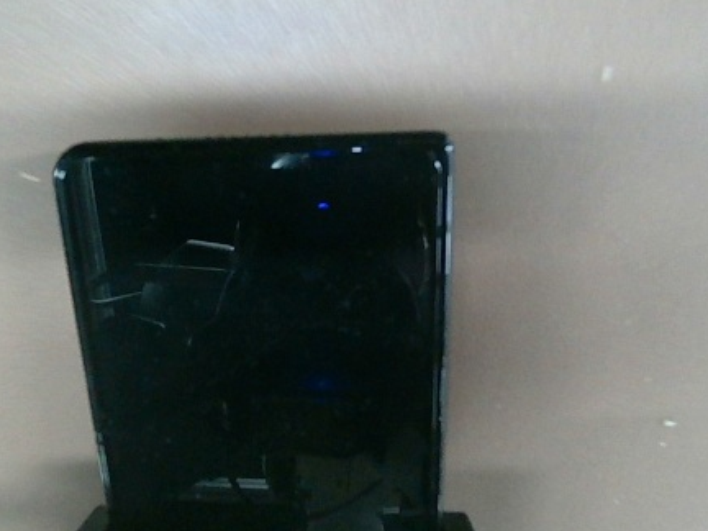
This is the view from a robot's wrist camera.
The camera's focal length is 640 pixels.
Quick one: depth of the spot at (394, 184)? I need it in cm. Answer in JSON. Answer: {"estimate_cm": 11.0}
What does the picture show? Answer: It shows a shiny black electronic-looking device with a small blue light, in front of a plain greyish-beige surface.
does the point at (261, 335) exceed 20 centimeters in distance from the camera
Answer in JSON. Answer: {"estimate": false}
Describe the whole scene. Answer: A glossy black device with a small blue light sits against a plain greyish-beige surface. Its shiny face shows faint reflections, and dark parts are visible at its lower edge. A few small pale specks or marks are scattered on the surface around it.
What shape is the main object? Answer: It is roughly rectangular with rounded corners.
